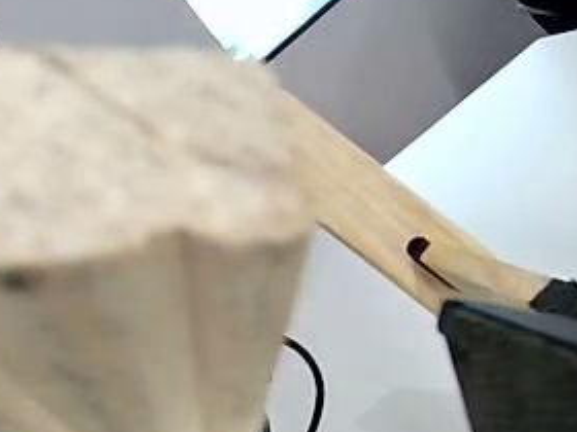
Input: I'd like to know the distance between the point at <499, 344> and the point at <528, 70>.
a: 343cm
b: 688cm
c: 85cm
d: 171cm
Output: c
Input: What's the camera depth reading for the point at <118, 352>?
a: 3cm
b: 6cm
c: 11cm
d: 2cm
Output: b
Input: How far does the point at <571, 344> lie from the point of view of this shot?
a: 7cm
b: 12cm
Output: a
